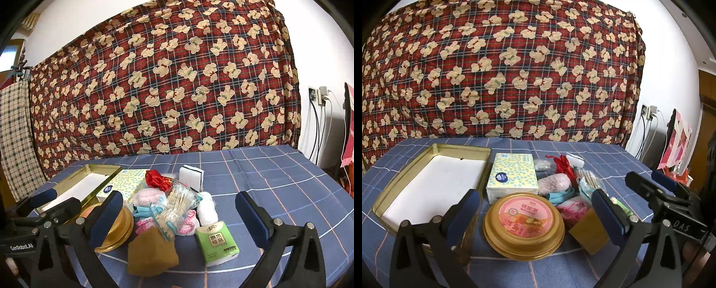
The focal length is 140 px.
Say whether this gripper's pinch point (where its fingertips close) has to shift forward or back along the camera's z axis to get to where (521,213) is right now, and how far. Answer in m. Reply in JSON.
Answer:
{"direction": "forward", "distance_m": 0.043}

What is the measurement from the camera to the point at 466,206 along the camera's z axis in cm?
8.4

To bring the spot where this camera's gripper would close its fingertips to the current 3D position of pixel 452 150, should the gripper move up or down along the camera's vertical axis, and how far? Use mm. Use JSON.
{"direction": "up", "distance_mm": 39}

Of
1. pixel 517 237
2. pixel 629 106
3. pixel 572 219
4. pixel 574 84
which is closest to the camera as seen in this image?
pixel 517 237

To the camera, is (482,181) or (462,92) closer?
(482,181)

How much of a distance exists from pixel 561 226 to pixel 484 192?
0.166 m

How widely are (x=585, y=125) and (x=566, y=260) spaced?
1.913ft

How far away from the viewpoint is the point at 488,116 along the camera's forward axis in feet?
1.589

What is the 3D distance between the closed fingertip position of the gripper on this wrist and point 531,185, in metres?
0.106

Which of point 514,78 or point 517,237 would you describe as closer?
point 517,237

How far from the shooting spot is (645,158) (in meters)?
0.738

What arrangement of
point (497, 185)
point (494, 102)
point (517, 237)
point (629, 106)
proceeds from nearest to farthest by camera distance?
1. point (517, 237)
2. point (497, 185)
3. point (494, 102)
4. point (629, 106)

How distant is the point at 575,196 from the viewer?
258 millimetres

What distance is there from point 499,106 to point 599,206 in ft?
1.572

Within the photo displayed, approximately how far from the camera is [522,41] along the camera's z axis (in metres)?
0.371

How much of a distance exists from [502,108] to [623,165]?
0.546 metres

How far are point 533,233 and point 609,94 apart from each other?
2.181 feet

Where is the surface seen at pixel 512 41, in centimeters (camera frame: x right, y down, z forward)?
(-8.1, -39.8, 36.3)

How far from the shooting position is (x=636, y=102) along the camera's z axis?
57.6cm

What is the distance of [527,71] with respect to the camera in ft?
1.433

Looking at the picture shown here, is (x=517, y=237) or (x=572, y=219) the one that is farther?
(x=572, y=219)

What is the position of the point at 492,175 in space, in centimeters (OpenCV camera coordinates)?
(-8.1, 4.5, 24.1)

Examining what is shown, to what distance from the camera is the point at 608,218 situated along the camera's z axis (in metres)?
0.075

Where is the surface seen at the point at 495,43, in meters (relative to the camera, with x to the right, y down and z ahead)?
(-0.142, -0.385, 0.353)

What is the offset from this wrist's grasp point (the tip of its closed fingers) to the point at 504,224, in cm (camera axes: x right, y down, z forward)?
(-3.9, 5.8, 2.1)

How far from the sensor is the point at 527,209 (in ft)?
0.602

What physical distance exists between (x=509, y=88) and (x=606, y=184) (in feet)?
1.503
